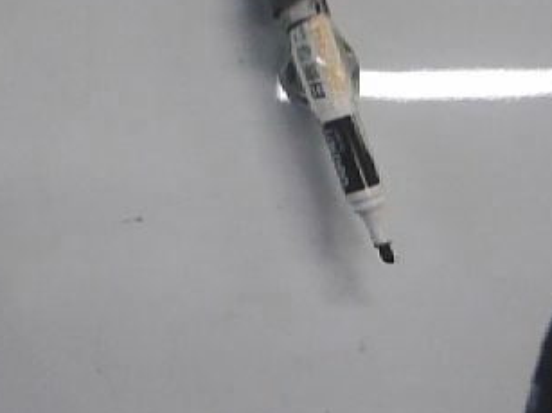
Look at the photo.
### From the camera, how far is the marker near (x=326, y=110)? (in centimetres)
32.7 centimetres

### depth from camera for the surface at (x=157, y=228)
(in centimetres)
35.3 centimetres

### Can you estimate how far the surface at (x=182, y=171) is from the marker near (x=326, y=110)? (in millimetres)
65 millimetres

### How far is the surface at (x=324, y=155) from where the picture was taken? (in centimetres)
35.6 centimetres

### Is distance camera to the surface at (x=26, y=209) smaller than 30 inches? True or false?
true

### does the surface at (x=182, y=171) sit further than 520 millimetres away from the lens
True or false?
false

